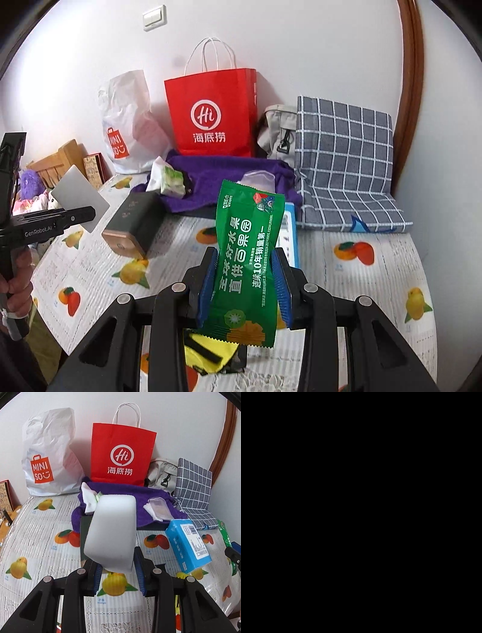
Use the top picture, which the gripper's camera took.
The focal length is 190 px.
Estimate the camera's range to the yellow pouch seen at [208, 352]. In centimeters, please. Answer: Approximately 16.4 centimeters.
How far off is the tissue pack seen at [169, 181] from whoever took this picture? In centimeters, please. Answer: About 38.6 centimeters.
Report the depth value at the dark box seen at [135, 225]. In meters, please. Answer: It's 0.273 meters away.
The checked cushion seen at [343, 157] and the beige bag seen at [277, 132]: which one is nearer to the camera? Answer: Looks like the checked cushion.
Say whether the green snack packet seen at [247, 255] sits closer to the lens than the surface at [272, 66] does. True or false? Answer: true
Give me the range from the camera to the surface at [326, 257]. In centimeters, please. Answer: 27.9 centimeters, roughly.
